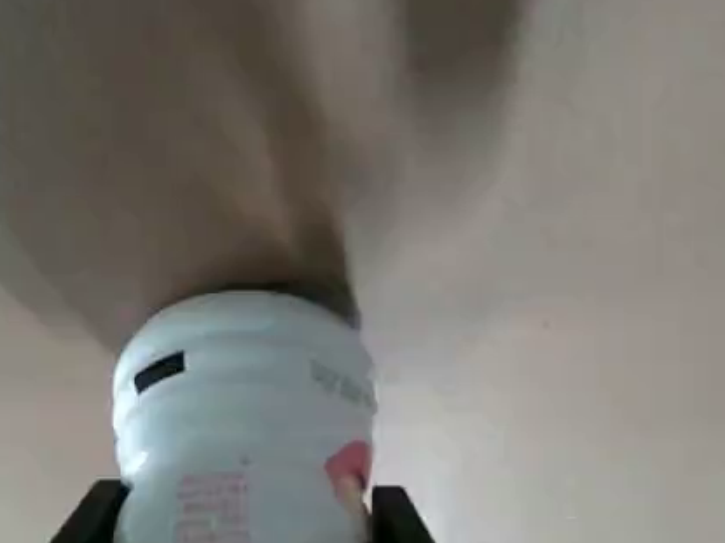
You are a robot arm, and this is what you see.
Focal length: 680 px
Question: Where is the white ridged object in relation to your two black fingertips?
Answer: The white ridged object is between the two black fingertips.

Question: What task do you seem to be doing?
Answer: Grasping a white plastic container

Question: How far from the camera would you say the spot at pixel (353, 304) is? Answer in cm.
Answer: 16 centimetres

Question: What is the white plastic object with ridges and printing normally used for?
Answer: It is normally used for holding contents such as a drink.

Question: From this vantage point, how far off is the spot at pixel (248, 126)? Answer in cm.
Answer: 11 centimetres

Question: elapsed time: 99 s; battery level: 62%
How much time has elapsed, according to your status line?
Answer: 99 s

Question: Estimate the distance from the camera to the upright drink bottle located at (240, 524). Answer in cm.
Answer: 11 centimetres

